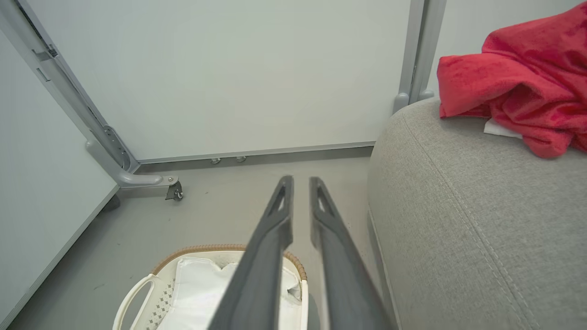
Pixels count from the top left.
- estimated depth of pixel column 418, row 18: 52.7 cm
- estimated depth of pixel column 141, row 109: 75.0 cm
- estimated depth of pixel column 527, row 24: 22.6 cm
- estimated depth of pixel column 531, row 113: 21.6 cm
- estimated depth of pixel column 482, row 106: 26.6 cm
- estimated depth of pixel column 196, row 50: 61.5 cm
